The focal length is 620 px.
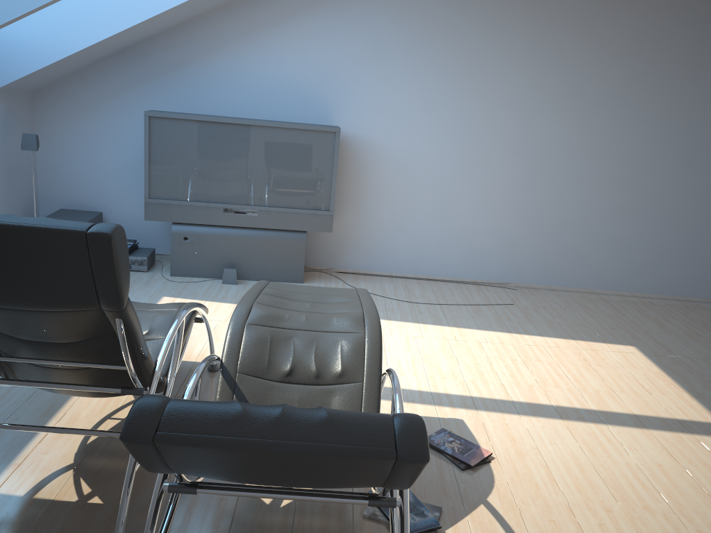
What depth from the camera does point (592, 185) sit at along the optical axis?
603 centimetres

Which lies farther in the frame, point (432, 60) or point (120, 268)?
point (432, 60)

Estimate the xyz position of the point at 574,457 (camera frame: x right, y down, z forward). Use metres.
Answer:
(1.15, 1.00, 3.25)

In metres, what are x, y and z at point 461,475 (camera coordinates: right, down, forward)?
(0.51, 1.02, 2.99)

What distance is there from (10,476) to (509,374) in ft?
9.74

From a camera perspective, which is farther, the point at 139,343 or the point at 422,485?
the point at 422,485

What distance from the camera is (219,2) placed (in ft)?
17.8

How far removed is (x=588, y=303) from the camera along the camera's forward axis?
5.96 metres

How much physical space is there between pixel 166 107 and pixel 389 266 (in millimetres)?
2625

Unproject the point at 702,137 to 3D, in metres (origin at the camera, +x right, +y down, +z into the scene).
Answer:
(3.34, -1.24, 5.92)

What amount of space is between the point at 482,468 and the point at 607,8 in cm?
452

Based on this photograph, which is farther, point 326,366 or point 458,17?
point 458,17

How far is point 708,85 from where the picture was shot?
19.0 ft

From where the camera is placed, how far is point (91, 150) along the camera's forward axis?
587 centimetres

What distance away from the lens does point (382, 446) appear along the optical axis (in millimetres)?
1481

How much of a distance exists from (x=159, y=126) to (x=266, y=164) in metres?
0.96

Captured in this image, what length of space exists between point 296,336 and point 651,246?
4.71m

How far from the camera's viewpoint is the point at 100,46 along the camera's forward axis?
5.15 m

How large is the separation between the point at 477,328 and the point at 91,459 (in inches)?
123

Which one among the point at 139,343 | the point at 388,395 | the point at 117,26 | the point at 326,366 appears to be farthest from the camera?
the point at 117,26

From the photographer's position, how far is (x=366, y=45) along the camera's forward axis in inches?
223

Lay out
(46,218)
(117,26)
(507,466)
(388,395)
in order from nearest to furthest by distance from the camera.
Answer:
(46,218), (507,466), (388,395), (117,26)

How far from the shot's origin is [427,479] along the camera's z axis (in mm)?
2936
